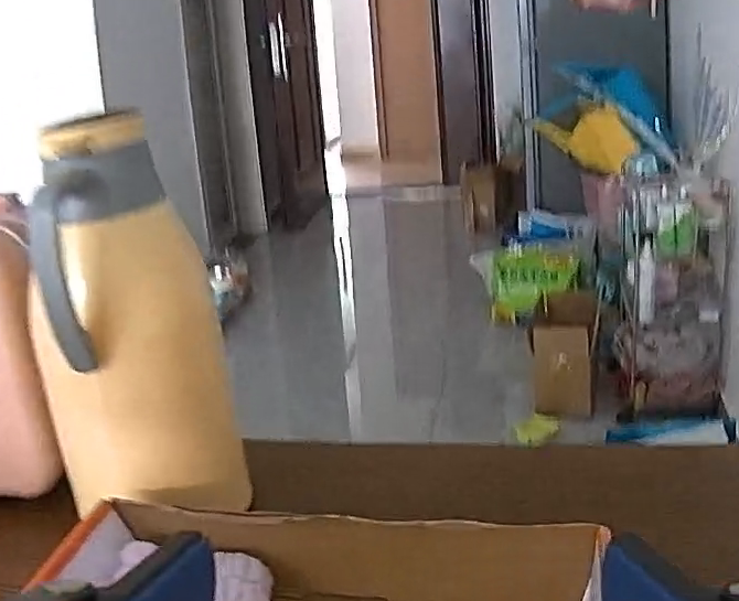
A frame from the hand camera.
1. Can you tell how far pixel (264,415) is from the camera? (Unit: meters)
2.50
2. Is it the case that pixel (96,0) lies farther from the camera than pixel (475,107)? True or false?
False.
3. Depth estimate for pixel (679,67), please. (Unit: meters)
2.57
4. How far is pixel (333,90) beyond pixel (241,325) as seen from the camera? (Unit: meters)
1.87
5. What's the straight distance from pixel (134,130) over to pixel (241,325)? (Unit: meters)
2.72
